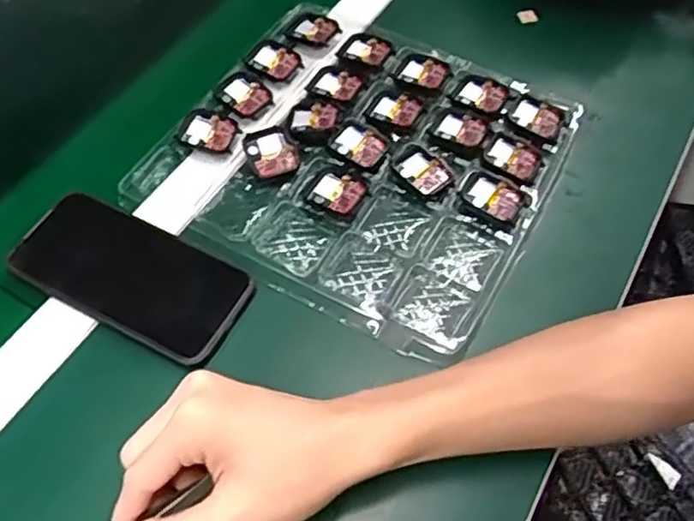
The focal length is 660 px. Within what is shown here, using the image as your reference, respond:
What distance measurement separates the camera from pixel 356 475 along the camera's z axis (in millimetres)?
352

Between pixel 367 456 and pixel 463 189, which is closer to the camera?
pixel 367 456

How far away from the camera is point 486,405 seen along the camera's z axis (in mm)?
363

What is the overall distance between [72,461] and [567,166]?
46.4 centimetres

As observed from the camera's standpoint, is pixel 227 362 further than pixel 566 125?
No

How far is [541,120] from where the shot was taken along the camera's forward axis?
20.83 inches

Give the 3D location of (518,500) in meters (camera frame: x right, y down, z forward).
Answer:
(0.098, 0.137, 0.380)

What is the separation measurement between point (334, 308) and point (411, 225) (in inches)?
3.59

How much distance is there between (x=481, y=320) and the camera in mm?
452

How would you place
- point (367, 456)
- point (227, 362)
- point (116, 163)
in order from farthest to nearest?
point (116, 163) → point (227, 362) → point (367, 456)

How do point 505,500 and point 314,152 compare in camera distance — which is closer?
point 505,500

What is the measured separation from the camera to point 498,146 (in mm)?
514

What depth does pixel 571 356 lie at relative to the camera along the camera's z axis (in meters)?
0.395

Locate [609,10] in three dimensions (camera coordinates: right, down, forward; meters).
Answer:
(0.236, -0.224, 0.596)

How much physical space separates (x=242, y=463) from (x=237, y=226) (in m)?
0.198

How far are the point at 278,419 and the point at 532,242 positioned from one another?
0.243m

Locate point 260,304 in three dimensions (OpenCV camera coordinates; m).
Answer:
(-0.060, 0.030, 0.457)

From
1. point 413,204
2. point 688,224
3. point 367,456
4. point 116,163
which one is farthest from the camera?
point 688,224

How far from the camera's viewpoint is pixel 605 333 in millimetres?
404

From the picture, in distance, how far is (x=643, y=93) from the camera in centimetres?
60.8

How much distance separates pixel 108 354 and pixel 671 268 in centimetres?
108.1

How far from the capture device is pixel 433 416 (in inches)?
14.15

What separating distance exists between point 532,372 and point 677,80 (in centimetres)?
37.8
